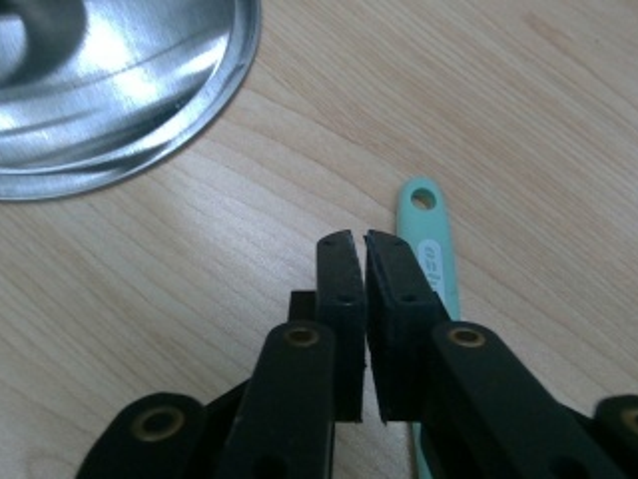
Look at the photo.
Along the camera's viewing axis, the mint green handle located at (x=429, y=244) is 0.131 m out.
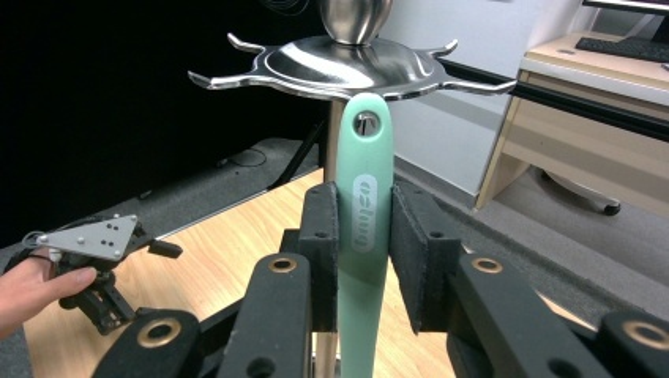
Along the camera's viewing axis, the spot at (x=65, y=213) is 1.394 m out.
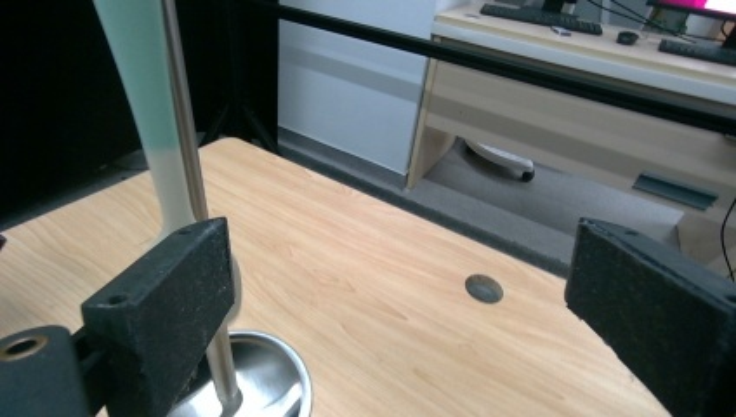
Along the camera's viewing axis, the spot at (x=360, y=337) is 0.410 m out.
